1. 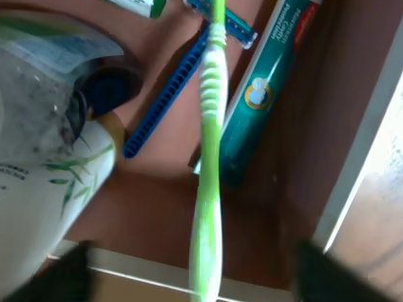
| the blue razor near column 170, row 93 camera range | 19 cm |
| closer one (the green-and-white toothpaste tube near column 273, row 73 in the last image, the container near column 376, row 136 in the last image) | the container |
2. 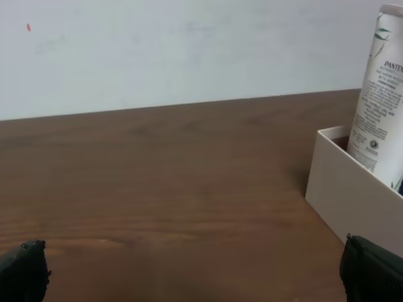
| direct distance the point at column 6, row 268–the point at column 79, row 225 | 29 cm |
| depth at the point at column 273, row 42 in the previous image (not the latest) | 16 cm |
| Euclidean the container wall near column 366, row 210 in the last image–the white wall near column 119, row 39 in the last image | 47 cm |
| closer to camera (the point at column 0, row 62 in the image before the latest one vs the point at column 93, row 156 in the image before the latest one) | the point at column 0, row 62 in the image before the latest one |
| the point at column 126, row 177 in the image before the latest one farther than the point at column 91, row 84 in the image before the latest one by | 9 cm |
